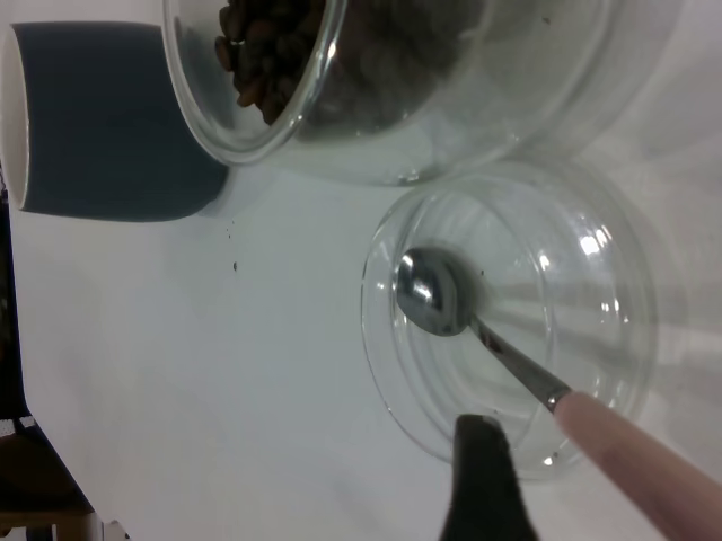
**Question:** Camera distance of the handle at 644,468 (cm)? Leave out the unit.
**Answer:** 11.7

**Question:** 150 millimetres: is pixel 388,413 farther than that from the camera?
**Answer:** Yes.

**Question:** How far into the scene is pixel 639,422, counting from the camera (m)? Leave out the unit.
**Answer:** 0.164

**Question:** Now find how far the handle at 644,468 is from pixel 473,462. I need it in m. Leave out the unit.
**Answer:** 0.034

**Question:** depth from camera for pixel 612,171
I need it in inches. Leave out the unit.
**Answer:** 6.4

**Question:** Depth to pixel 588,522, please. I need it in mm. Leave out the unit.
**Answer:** 179

